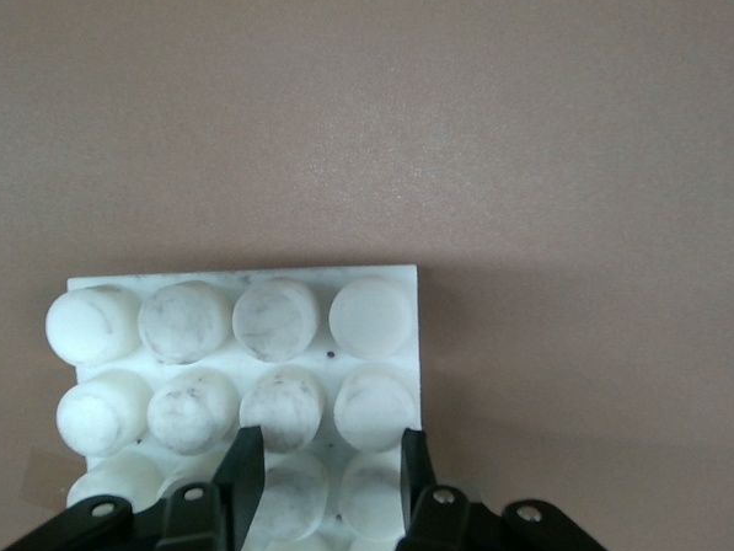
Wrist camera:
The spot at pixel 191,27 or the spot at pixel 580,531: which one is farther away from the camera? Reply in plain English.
The spot at pixel 191,27 is deeper.
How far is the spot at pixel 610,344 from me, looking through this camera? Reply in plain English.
The spot at pixel 610,344 sits about 6.6 inches away.
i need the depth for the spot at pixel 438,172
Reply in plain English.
It's about 6.5 inches away.
